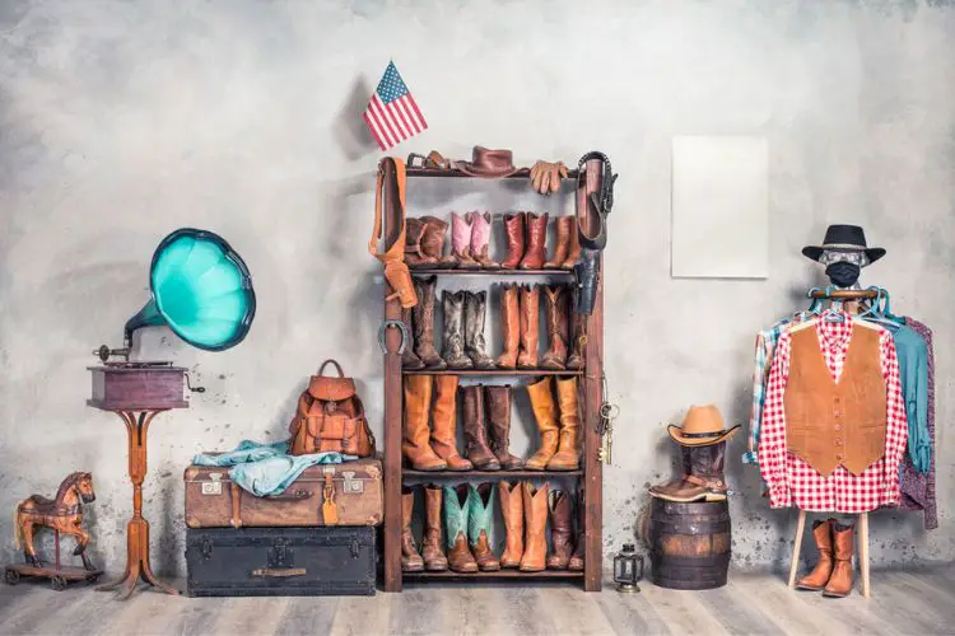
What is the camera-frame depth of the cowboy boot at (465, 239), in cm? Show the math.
Opposite edges: (460, 214), (465, 266)
True size across the line of sight ≈ 25.1 cm
Size in pixels = √((465 - 460)² + (266 - 214)²) = 52 px
Focal length ≈ 1100 px
Depth = focal length × true size / size in pixels = 1100 × 25.1 / 52 = 531.0 cm
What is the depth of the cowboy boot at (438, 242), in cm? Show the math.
Opposite edges: (436, 217), (436, 267)
True size across the line of sight ≈ 24.1 cm
Size in pixels = 267 - 217 = 50 px
Depth = focal length × true size / size in pixels = 1100 × 24.1 / 50 = 530.2 cm
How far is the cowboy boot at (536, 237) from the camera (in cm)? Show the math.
Opposite edges: (538, 214), (532, 269)
True size across the line of sight ≈ 26.5 cm
Size in pixels = √((538 - 532)² + (269 - 214)²) = 55 px
Depth = focal length × true size / size in pixels = 1100 × 26.5 / 55 = 530.0 cm
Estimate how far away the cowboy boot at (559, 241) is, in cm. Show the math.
Opposite edges: (565, 215), (554, 268)
True size across the line of sight ≈ 25.9 cm
Size in pixels = √((565 - 554)² + (268 - 215)²) = 54 px
Depth = focal length × true size / size in pixels = 1100 × 25.9 / 54 = 527.6 cm
